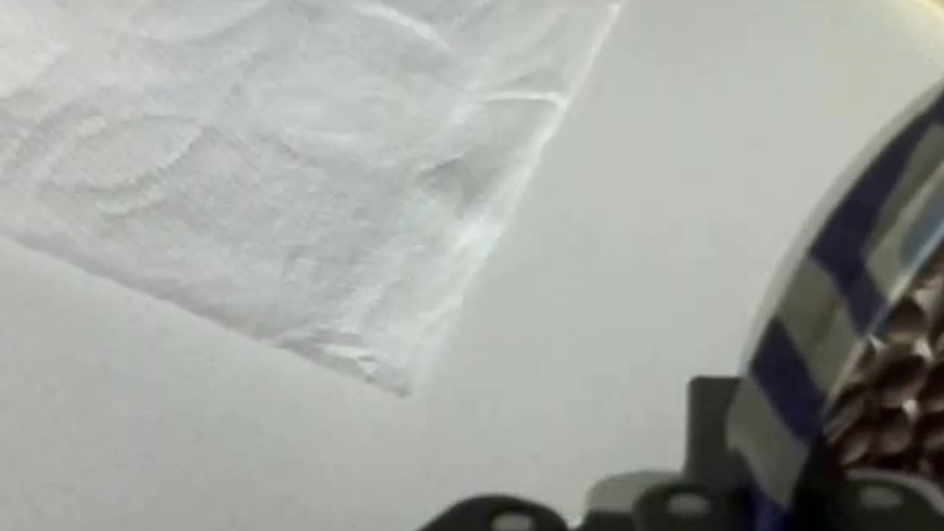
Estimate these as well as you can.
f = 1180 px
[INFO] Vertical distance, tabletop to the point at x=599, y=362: 0.0 cm
